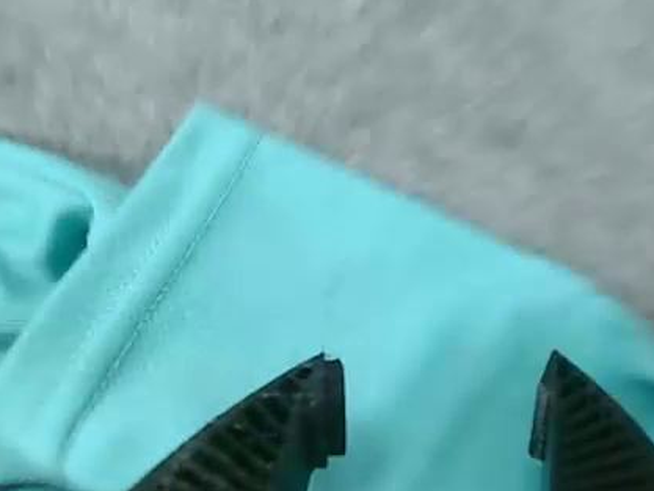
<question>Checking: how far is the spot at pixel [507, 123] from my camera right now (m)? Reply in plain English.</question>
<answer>Seen from the camera, the spot at pixel [507, 123] lies at a depth of 0.17 metres.</answer>
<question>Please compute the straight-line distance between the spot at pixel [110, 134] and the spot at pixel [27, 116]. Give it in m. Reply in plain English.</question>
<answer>From the spot at pixel [110, 134] to the spot at pixel [27, 116] it is 0.02 metres.</answer>
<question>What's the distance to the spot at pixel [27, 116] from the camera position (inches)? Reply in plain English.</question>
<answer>From where the picture was taken, the spot at pixel [27, 116] is about 7 inches away.</answer>
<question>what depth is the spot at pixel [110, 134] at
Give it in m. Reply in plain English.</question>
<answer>In camera coordinates, the spot at pixel [110, 134] has a depth of 0.18 metres.</answer>
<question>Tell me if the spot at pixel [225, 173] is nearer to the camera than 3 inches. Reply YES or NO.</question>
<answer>NO</answer>
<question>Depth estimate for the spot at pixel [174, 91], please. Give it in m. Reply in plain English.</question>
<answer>In this image, the depth of the spot at pixel [174, 91] is roughly 0.18 metres.</answer>
